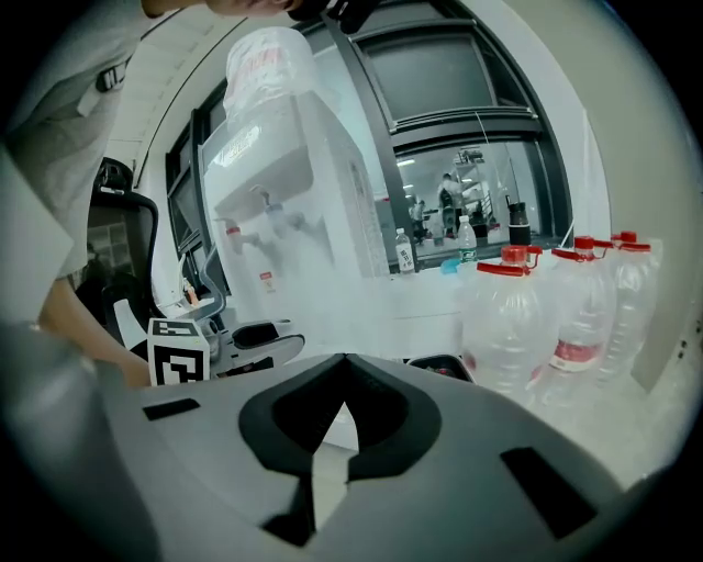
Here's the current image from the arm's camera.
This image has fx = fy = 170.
I need to know which of the spot at column 233, row 283 and the spot at column 404, row 299 is farther from the camera.
[A] the spot at column 404, row 299 [B] the spot at column 233, row 283
Answer: [A]
The spot at column 452, row 278 is it farther from camera than the spot at column 245, row 159?
[A] Yes [B] No
Answer: [A]
Could you estimate how far the spot at column 357, row 263 is from the camera?
[A] 3.9 in [B] 8.6 in [C] 1.8 in
Answer: [B]
How far is the spot at column 494, row 197 from me, looking through this camera?
[A] 28.9 in [B] 20.0 in [C] 41.6 in
Answer: [A]
Give the depth of the spot at column 367, row 217 relative to the camera.
[A] 12.3 in [B] 6.9 in
Answer: [A]
